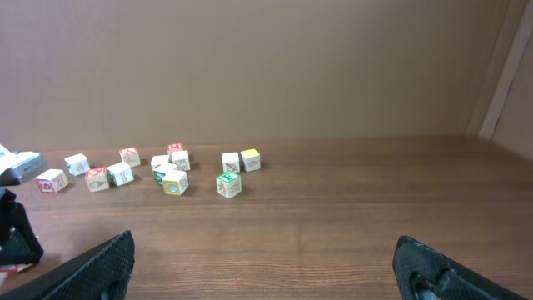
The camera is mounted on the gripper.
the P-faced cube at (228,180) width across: 3.9 centimetres.
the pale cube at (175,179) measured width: 4.2 centimetres.
